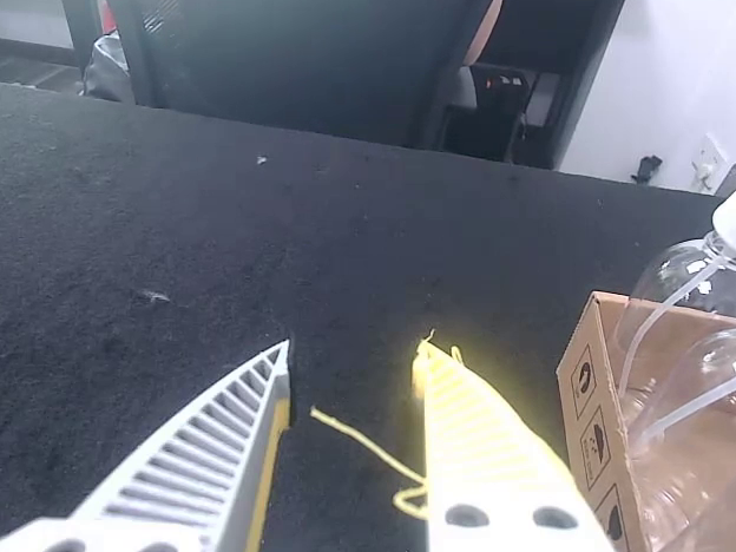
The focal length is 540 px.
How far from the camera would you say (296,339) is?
10.02 inches

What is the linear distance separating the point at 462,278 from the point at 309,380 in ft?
0.361

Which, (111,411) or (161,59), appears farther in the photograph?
(161,59)

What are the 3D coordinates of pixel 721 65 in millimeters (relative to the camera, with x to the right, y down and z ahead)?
(797, -475, 1220)

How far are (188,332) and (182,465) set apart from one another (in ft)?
0.578

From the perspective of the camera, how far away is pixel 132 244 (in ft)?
0.960

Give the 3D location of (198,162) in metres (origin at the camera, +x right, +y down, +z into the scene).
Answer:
(-0.116, -0.078, 0.365)

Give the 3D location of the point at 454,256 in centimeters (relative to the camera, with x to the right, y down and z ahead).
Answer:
(5.1, -1.1, 31.4)

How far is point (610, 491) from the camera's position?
0.175 metres

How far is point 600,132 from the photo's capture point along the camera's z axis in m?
1.392

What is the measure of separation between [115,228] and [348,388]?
0.169 meters

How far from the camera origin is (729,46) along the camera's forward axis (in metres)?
1.196

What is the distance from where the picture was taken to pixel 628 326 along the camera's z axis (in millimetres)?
208

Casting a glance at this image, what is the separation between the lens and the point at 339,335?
0.841 ft

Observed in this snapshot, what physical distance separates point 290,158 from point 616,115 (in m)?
1.230

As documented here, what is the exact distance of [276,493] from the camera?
0.199 m

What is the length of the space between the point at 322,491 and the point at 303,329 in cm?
7.9

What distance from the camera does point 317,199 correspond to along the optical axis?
0.344 metres

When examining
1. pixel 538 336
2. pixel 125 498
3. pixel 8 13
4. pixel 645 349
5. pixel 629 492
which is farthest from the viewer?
pixel 8 13

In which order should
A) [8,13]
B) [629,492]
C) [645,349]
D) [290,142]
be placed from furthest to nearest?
[8,13], [290,142], [645,349], [629,492]

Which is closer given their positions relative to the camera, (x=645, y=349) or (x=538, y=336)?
(x=645, y=349)

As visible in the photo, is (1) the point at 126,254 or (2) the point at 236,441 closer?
(2) the point at 236,441

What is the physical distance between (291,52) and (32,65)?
135.0 centimetres
